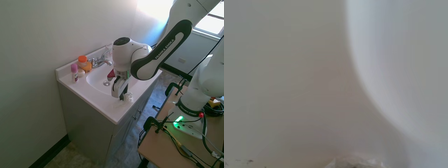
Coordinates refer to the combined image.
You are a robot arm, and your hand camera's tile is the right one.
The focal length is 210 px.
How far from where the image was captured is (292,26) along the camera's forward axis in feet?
0.524

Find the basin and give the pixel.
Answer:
[406,69]

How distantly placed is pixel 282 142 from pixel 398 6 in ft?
0.465

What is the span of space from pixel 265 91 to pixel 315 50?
4.8cm

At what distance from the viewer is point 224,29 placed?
154mm

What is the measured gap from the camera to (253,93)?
0.507ft

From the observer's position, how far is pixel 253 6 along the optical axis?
15.8 centimetres

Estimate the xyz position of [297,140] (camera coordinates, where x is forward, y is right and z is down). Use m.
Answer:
(0.157, -0.031, 0.041)

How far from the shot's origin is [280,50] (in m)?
0.158

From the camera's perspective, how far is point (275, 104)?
0.156 metres

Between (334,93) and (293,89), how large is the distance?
31 millimetres

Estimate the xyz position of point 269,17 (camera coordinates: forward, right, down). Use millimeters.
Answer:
(158, -52, -51)

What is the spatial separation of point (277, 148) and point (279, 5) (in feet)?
0.350

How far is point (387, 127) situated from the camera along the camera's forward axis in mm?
166

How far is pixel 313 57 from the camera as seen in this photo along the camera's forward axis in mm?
161
